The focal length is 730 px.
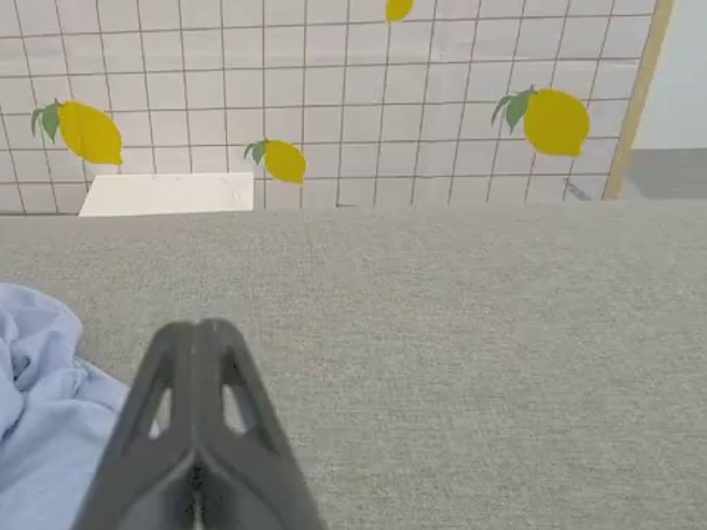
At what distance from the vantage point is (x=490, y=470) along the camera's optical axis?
11.14 inches

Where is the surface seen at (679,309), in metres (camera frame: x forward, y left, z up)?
(0.381, -0.149, -0.021)

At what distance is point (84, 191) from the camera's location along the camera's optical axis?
0.96 meters

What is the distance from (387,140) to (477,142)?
11.3 cm

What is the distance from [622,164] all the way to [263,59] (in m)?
0.48

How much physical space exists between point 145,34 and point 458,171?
0.44 meters

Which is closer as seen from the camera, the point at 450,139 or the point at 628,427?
the point at 628,427

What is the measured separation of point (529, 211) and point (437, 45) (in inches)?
19.80

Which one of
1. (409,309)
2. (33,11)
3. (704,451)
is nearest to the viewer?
(704,451)

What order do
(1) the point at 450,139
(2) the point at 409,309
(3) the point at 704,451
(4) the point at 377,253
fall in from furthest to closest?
(1) the point at 450,139, (4) the point at 377,253, (2) the point at 409,309, (3) the point at 704,451

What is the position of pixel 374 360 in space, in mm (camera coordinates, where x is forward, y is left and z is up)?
(330, -8, -42)

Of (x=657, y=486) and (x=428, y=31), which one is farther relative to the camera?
(x=428, y=31)

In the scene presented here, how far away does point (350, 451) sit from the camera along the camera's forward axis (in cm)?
28.3

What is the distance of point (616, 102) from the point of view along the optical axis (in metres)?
0.98

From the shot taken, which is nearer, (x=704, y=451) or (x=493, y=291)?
(x=704, y=451)

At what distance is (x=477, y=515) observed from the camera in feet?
0.87

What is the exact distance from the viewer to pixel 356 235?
0.43 m

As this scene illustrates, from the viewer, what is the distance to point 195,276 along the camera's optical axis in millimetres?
380

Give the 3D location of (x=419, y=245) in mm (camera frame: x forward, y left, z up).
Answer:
(421, -35, 11)

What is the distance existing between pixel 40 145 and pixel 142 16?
0.23 metres

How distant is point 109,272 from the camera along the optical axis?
382mm

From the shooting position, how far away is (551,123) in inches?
38.96

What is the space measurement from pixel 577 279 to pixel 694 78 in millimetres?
910
